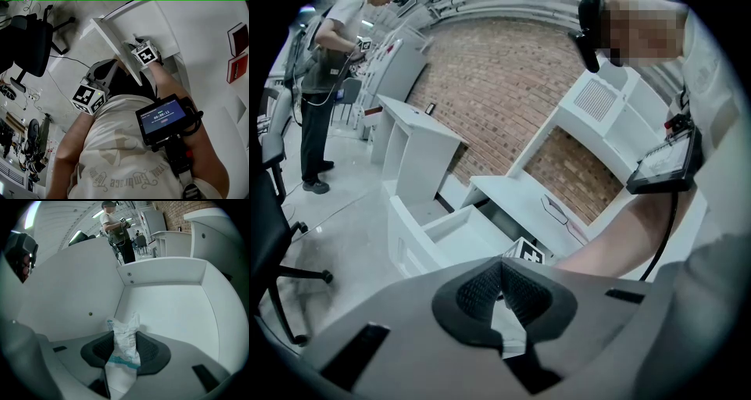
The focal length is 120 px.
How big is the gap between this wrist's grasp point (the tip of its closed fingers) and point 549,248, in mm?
294

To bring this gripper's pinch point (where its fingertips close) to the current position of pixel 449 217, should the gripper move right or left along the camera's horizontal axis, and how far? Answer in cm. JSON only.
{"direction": "left", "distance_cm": 17.3}

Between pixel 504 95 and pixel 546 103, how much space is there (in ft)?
1.320

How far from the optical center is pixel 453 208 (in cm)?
126.4

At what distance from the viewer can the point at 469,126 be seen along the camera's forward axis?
3.459ft

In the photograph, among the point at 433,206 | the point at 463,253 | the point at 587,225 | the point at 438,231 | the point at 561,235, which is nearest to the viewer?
the point at 438,231

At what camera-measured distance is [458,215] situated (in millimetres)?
402

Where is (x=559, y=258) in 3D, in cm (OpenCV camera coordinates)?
(19.6, 19.1, 34.4)

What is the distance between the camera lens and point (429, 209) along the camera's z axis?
1.121 meters

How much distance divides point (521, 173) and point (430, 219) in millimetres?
943

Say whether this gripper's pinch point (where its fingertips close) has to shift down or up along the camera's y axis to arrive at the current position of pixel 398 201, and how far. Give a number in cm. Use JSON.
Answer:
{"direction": "up", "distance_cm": 5.1}

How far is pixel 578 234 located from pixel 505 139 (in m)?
0.920

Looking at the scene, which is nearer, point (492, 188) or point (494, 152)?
point (492, 188)

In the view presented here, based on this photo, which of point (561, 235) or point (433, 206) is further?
point (433, 206)

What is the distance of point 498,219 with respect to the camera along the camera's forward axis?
0.709 m

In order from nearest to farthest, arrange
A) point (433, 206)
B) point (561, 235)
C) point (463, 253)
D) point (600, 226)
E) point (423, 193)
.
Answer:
point (463, 253) < point (561, 235) < point (600, 226) < point (423, 193) < point (433, 206)

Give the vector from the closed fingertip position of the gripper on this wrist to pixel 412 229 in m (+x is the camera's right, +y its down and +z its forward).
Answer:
(-0.142, -0.010, 0.042)

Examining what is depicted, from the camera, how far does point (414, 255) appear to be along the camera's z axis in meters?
0.169

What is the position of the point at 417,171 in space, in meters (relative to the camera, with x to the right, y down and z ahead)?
(-0.656, -0.232, 0.807)

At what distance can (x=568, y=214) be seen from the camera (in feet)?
2.759

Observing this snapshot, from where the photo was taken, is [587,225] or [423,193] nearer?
[587,225]

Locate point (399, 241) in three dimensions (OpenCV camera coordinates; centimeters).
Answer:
(-19.1, 7.6, 17.6)

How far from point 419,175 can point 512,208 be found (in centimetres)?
88.2

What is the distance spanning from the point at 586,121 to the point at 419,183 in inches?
50.32

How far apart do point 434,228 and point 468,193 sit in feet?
0.544

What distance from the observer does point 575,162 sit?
815mm

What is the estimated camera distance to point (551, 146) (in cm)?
85.0
